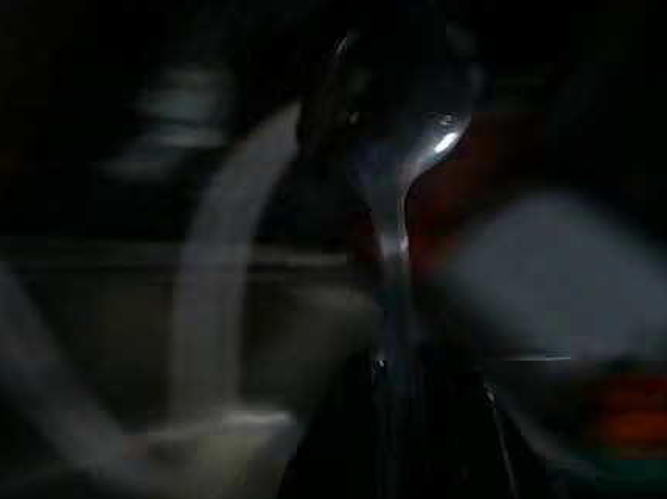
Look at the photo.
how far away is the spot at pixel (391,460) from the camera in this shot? about 8.6 cm
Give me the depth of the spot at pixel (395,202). about 11.8 cm
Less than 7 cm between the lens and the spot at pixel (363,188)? nope
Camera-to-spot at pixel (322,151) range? about 13.0 cm
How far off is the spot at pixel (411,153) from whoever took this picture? about 12.4 cm
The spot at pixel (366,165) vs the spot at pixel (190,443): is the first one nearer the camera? yep
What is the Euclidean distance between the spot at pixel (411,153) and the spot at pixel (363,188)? about 1.3 cm
